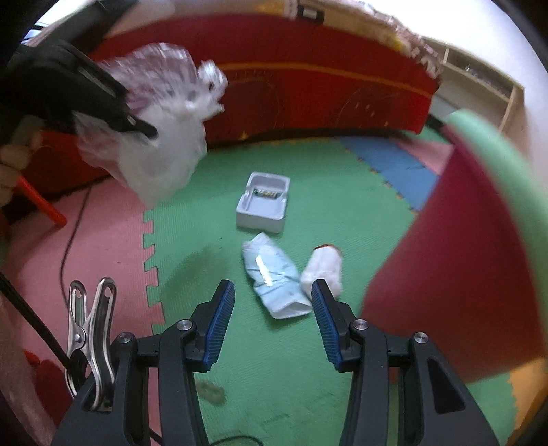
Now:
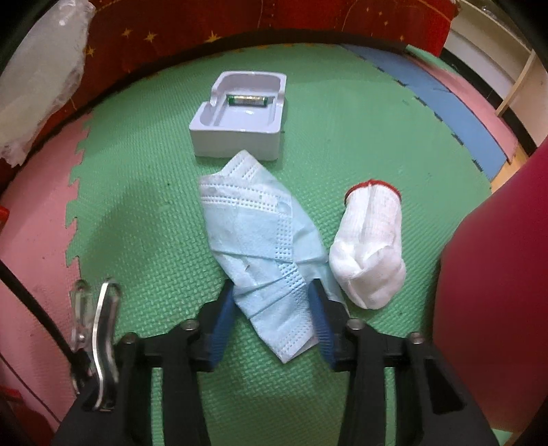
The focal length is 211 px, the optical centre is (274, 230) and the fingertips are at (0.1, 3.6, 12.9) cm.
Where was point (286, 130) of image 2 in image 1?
[287, 215]
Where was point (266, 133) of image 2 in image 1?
[275, 219]
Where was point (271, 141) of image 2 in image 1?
[278, 223]
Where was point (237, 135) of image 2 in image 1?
[259, 218]
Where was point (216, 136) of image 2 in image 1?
[248, 217]
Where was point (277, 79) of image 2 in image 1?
[283, 182]
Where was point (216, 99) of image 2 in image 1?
[248, 192]
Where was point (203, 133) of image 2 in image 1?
[241, 214]
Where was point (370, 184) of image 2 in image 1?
[324, 246]
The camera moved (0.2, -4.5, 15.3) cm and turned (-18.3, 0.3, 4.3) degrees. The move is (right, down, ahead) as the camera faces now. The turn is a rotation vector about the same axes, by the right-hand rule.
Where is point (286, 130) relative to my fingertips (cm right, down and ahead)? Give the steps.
In image 1: (287, 215)
Lens distortion: too large to triangulate
Estimated depth ≈ 19.5 cm
Right of the camera ≈ 1.2 cm
Down from the camera ≈ -10.1 cm
Offset = (right, down, depth) − fingertips = (1.2, -10.1, 19.5) − (0.1, 3.6, 12.9) = (1.1, -13.7, 6.6) cm
Is that point where the fingertips would close? no
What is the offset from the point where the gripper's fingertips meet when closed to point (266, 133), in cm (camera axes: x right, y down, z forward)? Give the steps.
In image 1: (275, 219)
Lens distortion: too large to triangulate
Estimated depth ≈ 15.3 cm
Right of the camera ≈ -0.6 cm
Down from the camera ≈ -7.5 cm
Offset = (right, down, depth) − fingertips = (-0.6, -7.5, 15.3) − (0.1, 3.6, 12.9) = (-0.7, -11.1, 2.4) cm
Is that point where the fingertips would close? no
